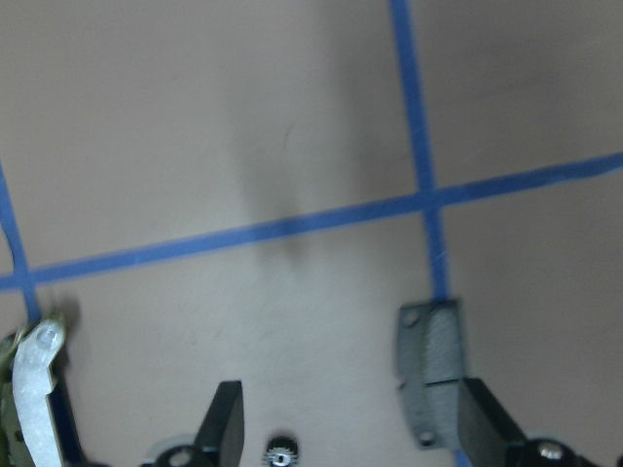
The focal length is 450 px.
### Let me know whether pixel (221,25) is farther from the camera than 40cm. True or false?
false

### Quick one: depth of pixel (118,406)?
28.2cm

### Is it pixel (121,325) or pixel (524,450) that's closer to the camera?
pixel (524,450)

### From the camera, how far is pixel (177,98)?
25.0cm

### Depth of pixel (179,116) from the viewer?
25.2cm

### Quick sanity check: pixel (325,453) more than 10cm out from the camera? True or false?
true

